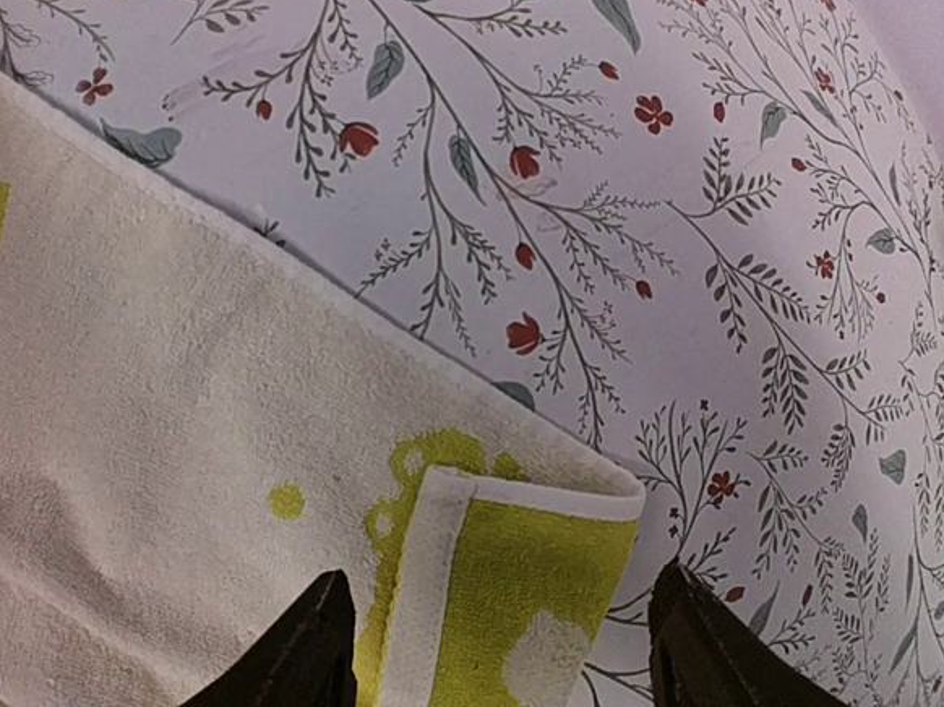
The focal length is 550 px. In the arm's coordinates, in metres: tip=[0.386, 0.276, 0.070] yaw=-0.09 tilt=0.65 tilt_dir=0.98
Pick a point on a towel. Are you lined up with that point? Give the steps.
Towel: at (206, 432)
Going straight down, the gripper lands at: (437, 531)
Gap right in the image: about -0.062 m
Gap up in the image: about 0.028 m
Image right, in the arm's axes = (cos(yaw), sin(yaw)) = (cos(-0.09), sin(-0.09)) = (0.996, -0.090)
Image up, in the arm's axes = (-sin(yaw), cos(yaw)) = (0.090, 0.996)
Move = gap right * image right + gap up * image up = -0.062 * (0.996, -0.090) + 0.028 * (0.090, 0.996) = (-0.059, 0.033) m
New position = tip + move = (0.386, 0.276) + (-0.059, 0.033) = (0.327, 0.309) m
Distance to move = sqrt((-0.059)^2 + 0.033^2) = 0.068 m
Lined up (within 0.02 m)? 0.068 >= 0.02, so no
